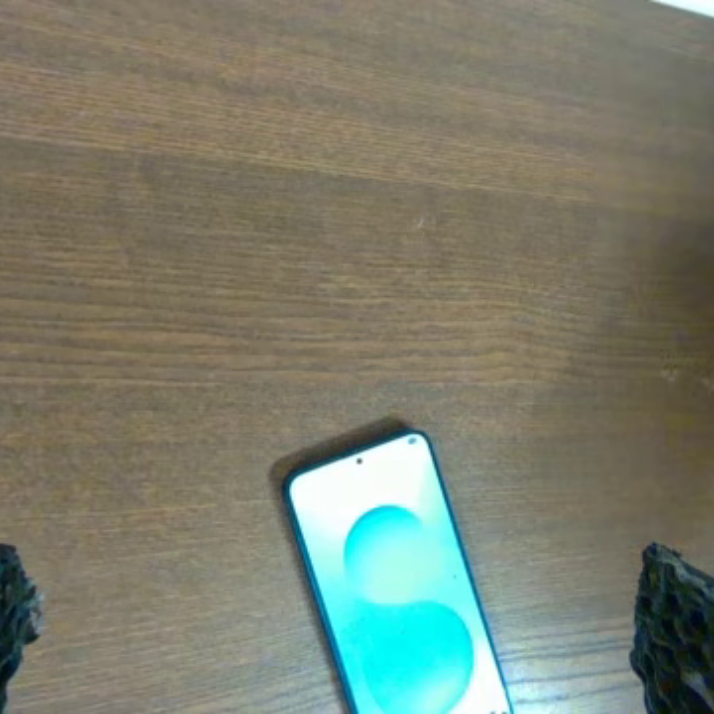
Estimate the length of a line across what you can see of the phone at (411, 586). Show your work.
Actual size ≈ 7.4 cm
Opposite edges: (322, 614), (468, 569)
Apparent size = √((468 − 322)² + (614 − 569)²) = 153 px
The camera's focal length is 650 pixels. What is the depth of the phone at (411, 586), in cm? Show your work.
Distance = focal length × actual size ÷ apparent size = 650 × 7.4 ÷ 153 = 31.4 cm
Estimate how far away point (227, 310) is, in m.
0.296
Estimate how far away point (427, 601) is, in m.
0.301
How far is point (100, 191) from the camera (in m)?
0.282
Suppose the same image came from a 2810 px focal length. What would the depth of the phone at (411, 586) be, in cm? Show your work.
Distance = focal length × actual size ÷ apparent size = 2810 × 7.4 ÷ 153 = 135.9 cm
